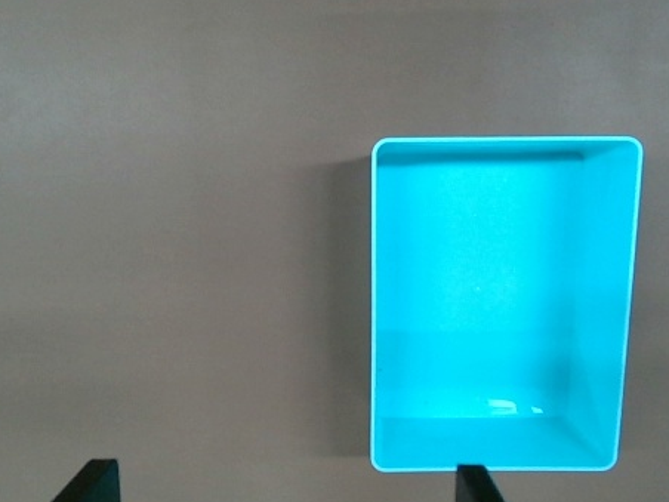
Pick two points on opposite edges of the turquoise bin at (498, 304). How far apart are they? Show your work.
Physical size ≈ 24.7 cm
Opposite edges: (372, 303), (631, 305)
Apparent size = sqrt((631 - 372)^2 + (305 - 303)^2) = 259 px
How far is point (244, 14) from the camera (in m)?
0.567
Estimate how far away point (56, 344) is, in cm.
62.6
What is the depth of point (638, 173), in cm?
46.8
